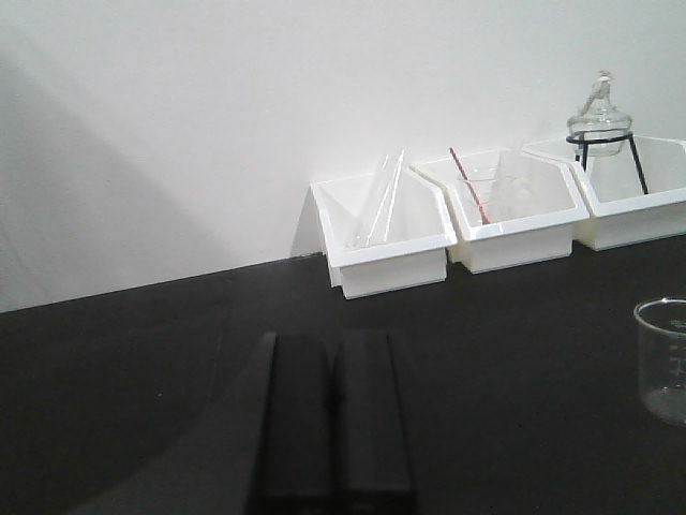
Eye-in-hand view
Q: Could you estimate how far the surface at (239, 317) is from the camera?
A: 656 millimeters
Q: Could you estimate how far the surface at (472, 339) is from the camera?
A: 513 millimeters
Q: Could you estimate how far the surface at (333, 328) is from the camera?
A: 582 millimeters
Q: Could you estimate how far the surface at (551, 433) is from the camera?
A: 374 millimeters
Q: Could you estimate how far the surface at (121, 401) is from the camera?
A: 512 millimeters
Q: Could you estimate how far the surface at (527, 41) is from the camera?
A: 811 millimeters
